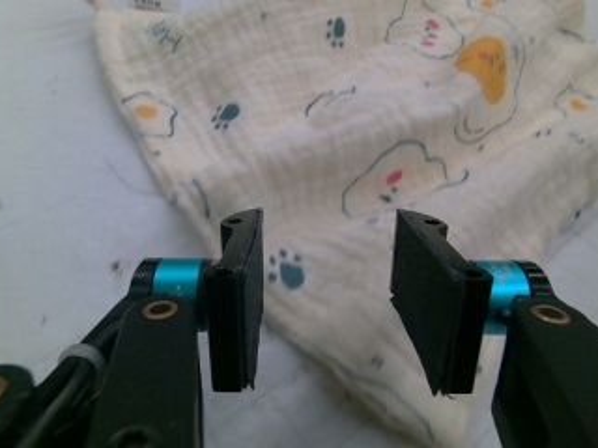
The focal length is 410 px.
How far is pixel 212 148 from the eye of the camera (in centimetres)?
18.0

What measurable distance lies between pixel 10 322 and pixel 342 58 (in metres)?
0.192

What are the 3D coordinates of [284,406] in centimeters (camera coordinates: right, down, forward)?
(-0.4, 5.4, 12.0)

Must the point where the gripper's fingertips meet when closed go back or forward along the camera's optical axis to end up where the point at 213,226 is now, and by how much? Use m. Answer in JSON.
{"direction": "forward", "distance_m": 0.035}

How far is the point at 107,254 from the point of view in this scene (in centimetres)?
14.5

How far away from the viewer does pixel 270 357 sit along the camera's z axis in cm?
12.8

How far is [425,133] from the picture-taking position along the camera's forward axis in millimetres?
179

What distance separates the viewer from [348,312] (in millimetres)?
126

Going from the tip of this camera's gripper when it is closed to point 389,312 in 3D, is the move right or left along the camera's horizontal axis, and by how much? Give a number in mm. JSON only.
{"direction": "right", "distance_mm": 20}

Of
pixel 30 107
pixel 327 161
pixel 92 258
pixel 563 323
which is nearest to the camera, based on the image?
pixel 563 323

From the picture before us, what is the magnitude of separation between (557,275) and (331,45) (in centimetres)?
15.6

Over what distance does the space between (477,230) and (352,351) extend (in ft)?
0.231

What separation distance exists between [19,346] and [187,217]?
68mm

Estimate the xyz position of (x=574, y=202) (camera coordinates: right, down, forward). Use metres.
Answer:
(0.120, -0.009, 0.179)

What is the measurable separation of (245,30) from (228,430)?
18.8 cm

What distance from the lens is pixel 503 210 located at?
165 millimetres

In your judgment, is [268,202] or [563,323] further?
[268,202]

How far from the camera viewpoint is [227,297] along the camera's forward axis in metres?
0.071

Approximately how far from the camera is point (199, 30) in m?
0.212

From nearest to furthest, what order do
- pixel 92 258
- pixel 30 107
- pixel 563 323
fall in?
pixel 563 323, pixel 92 258, pixel 30 107

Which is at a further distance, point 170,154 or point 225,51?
point 225,51

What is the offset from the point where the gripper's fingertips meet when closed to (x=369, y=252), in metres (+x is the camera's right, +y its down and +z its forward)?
(0.018, 0.003, 0.032)

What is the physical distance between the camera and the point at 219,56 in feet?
0.682

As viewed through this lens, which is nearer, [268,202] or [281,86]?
[268,202]

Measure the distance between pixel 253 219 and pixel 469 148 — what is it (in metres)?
0.135

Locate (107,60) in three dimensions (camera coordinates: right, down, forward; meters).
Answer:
(-0.103, -0.088, 0.215)

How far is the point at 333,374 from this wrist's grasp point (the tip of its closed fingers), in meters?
0.042
